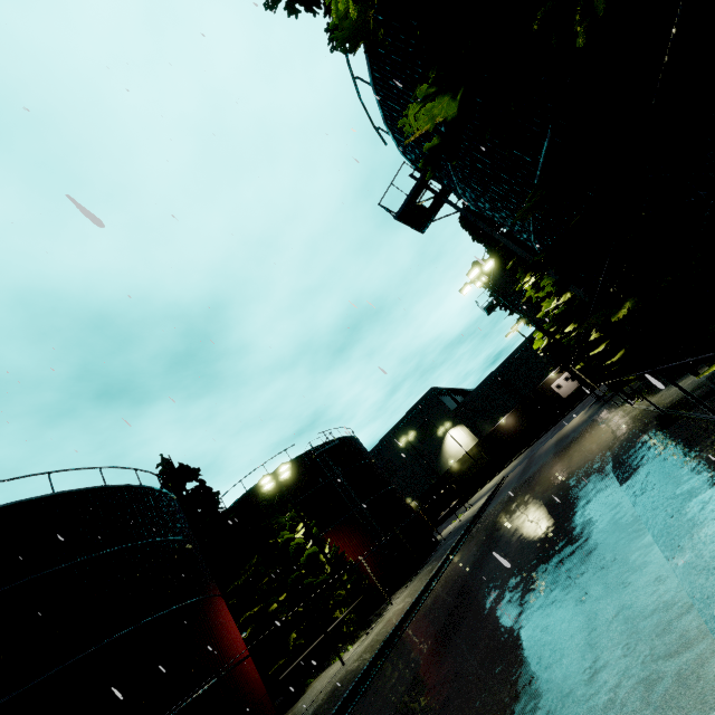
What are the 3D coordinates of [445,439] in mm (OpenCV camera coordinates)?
(13921, 13035, 56750)

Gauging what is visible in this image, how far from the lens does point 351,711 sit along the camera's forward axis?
9.93 metres

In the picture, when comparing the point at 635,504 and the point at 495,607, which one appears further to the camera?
the point at 495,607

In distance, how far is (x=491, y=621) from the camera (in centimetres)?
784

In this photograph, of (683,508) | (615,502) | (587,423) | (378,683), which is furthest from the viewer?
(587,423)

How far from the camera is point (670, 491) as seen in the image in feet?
20.9

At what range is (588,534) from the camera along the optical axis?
7.84 m

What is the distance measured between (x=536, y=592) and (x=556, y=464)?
565 inches

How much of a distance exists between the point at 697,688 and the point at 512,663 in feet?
11.0

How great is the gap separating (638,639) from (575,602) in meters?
1.91

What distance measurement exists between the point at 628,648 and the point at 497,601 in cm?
514

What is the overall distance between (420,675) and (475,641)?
1.88 m

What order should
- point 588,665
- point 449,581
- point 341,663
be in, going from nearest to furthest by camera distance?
point 588,665
point 449,581
point 341,663

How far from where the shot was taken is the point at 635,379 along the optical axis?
17.2m

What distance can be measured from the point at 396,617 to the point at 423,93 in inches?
820

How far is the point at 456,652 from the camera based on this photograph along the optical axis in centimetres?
782

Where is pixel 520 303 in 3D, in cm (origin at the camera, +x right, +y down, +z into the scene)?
(1296, -432, 2850)

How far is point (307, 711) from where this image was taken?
13688mm

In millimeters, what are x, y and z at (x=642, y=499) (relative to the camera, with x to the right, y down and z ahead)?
(5602, 2795, 7016)

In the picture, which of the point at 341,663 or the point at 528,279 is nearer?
the point at 341,663

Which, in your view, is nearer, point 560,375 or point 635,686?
point 635,686

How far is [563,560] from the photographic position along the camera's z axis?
767 centimetres

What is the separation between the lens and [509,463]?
169 feet
